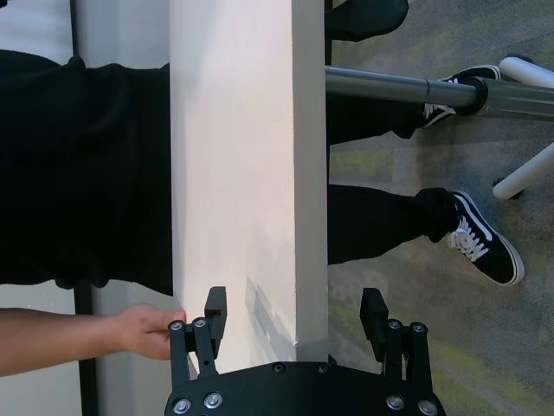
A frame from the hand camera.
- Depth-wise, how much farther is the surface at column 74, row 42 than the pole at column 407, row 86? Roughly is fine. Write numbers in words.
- Seventy-two centimetres.
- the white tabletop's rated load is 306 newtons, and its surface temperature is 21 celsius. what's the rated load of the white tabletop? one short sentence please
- the white tabletop is rated for 306 newtons.
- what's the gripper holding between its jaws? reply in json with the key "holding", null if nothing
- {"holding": null}
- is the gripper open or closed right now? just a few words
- it's open
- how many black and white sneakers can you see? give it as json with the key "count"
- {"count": 2}
